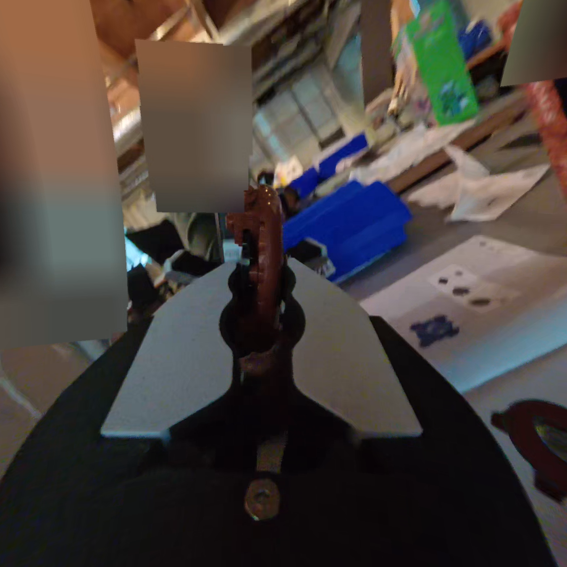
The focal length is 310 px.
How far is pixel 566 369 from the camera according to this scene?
0.634 feet

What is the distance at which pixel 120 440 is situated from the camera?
0.195 ft

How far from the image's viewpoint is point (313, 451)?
0.784ft

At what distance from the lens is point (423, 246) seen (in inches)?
17.07

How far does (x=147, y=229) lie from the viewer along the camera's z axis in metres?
1.248

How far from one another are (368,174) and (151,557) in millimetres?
873

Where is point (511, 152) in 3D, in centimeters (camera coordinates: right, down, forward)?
(37.7, -21.7, 54.0)

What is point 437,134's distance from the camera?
76.1 cm

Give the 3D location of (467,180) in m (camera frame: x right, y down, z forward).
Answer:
(0.281, -0.159, 0.496)

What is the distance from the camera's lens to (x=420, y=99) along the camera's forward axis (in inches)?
33.45

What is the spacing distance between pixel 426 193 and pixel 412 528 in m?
0.584

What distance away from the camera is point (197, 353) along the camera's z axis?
0.261ft

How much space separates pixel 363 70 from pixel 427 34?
569 mm

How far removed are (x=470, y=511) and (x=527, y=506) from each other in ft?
0.033

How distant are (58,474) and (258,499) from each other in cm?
3.7

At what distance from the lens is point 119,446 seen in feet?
0.191

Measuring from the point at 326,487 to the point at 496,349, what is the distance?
0.732ft

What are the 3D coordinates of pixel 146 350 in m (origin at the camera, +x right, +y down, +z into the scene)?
(-0.037, 0.018, 0.079)
